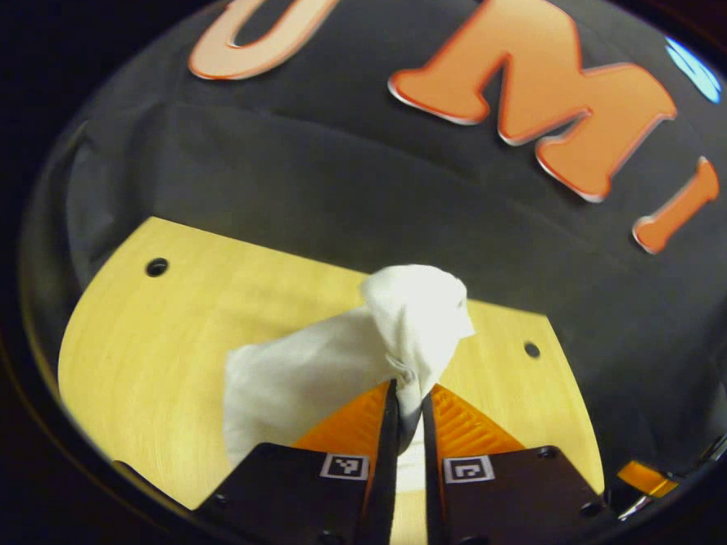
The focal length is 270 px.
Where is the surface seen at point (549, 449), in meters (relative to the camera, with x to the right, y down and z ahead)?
(0.057, 0.068, 0.050)

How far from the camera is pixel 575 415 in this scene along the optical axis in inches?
16.64

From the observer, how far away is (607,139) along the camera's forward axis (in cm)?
18.2

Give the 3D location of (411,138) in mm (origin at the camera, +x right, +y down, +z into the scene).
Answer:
(56, -208, 310)

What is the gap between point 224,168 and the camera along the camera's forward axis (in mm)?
412

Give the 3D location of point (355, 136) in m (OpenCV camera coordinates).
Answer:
(-0.021, -0.225, 0.337)

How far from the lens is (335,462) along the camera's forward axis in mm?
63

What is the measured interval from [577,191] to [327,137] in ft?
1.29

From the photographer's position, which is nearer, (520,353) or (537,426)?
(537,426)

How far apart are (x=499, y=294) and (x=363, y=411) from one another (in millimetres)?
565

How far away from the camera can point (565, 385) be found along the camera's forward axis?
48.5cm

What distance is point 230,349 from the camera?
38.8 centimetres

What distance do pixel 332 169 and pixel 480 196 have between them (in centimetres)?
24.2

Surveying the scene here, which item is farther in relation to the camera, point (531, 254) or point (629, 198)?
point (531, 254)

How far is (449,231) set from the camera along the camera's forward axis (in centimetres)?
44.9

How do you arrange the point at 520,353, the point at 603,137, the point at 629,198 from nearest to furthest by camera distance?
the point at 603,137 → the point at 629,198 → the point at 520,353

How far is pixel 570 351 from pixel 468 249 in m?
0.53

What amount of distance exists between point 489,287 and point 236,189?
600mm

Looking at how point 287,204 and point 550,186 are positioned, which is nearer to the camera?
point 550,186

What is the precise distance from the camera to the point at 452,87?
0.23 metres

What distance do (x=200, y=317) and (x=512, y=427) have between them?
63.4 centimetres

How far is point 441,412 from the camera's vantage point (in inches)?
4.03

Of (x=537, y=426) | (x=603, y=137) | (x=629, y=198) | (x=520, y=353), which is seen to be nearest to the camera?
(x=603, y=137)
